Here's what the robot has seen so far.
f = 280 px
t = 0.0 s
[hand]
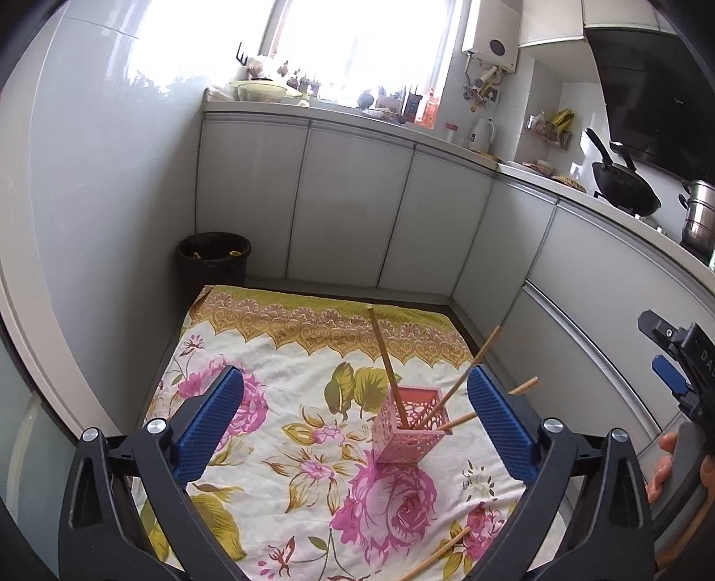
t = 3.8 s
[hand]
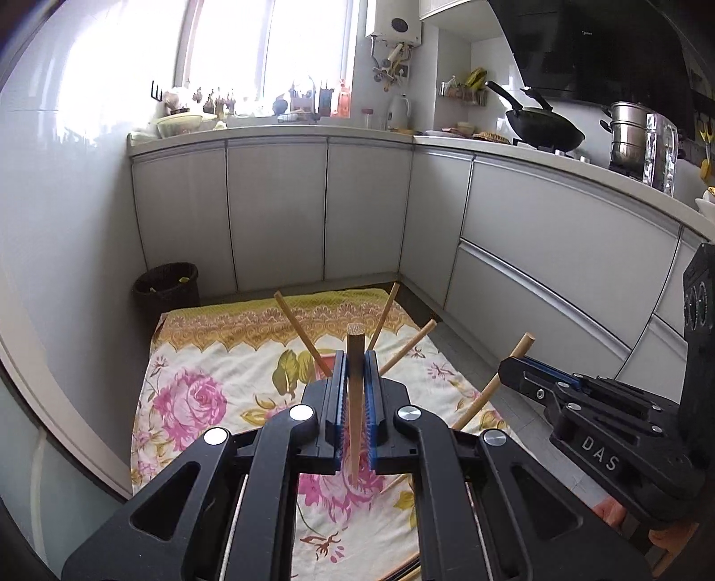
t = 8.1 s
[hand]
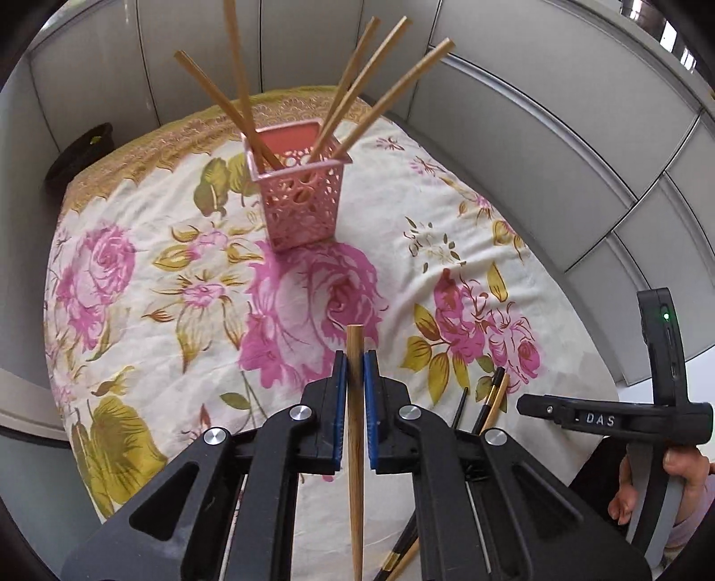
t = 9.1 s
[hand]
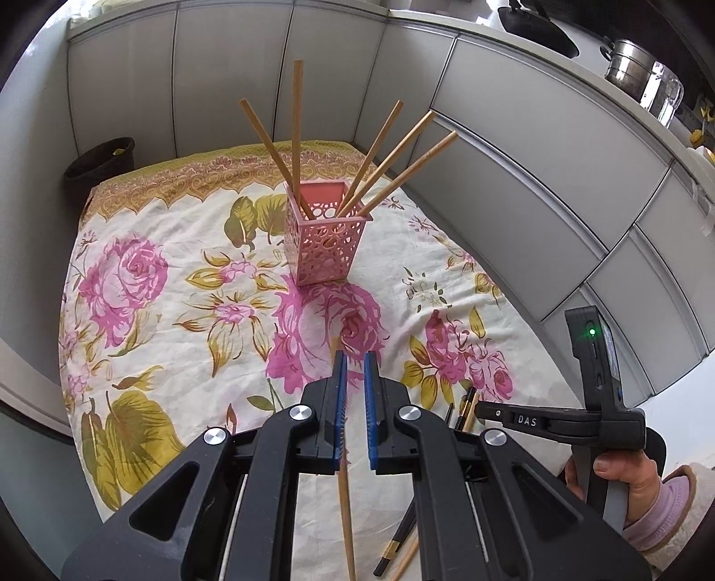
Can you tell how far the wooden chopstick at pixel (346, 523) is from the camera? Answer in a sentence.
The estimated depth of the wooden chopstick at pixel (346, 523) from the camera is 0.172 m.

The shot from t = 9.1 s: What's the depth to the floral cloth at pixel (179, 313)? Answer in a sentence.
The camera sees the floral cloth at pixel (179, 313) at a depth of 0.262 m.

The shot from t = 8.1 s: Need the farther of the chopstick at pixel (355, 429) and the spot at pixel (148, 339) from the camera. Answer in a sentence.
Of the chopstick at pixel (355, 429) and the spot at pixel (148, 339), the more remote from the camera is the spot at pixel (148, 339).

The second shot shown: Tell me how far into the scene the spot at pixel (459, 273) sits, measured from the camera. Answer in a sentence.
The distance from the camera to the spot at pixel (459, 273) is 1.018 m.

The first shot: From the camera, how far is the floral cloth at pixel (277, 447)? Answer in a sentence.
In camera coordinates, the floral cloth at pixel (277, 447) has a depth of 0.322 m.

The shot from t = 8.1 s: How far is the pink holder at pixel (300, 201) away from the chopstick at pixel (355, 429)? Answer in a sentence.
The straight-line distance between the pink holder at pixel (300, 201) and the chopstick at pixel (355, 429) is 0.181 m.

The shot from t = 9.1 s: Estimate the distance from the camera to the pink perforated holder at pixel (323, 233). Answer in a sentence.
Measured from the camera, the pink perforated holder at pixel (323, 233) is 0.269 m away.

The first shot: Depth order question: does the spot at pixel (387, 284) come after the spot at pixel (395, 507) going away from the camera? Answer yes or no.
Yes.

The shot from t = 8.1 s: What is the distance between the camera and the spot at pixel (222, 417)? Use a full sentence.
The distance from the camera to the spot at pixel (222, 417) comes out to 0.186 m.

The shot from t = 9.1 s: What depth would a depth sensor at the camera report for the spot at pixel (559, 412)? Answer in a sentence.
The spot at pixel (559, 412) is at a depth of 0.135 m.

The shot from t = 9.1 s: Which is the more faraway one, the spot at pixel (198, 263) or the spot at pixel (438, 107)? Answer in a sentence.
Of the spot at pixel (198, 263) and the spot at pixel (438, 107), the one sitting further away is the spot at pixel (438, 107).

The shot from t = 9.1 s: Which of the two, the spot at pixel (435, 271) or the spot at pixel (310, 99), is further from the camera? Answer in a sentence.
Of the spot at pixel (435, 271) and the spot at pixel (310, 99), the one with the larger depth is the spot at pixel (310, 99).

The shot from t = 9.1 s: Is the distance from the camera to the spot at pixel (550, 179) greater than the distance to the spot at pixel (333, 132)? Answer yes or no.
No.

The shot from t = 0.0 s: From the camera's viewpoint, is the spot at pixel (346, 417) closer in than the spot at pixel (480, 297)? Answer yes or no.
Yes.

